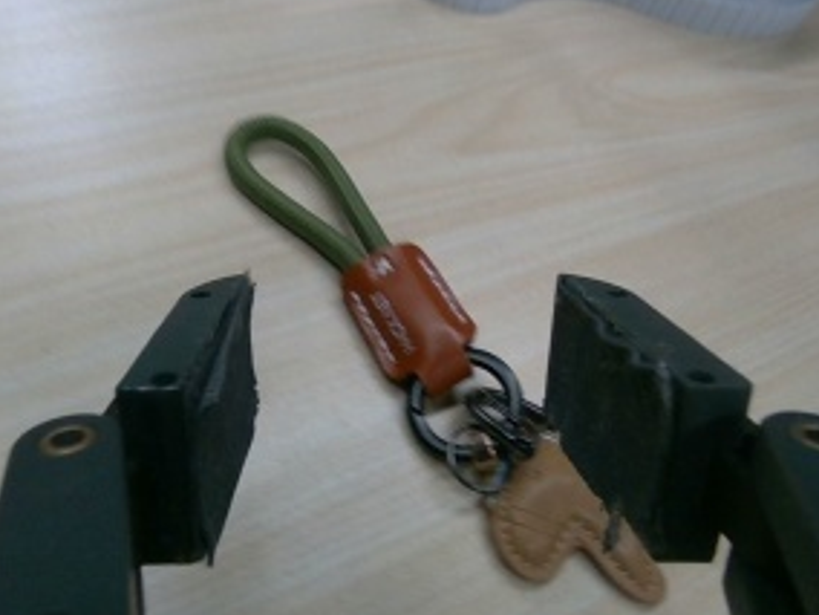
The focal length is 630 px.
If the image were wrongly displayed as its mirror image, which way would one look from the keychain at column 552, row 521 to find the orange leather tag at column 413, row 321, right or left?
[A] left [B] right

B

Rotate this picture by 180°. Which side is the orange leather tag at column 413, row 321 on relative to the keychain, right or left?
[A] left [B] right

B

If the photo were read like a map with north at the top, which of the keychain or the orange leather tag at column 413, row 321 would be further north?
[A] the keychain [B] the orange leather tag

B

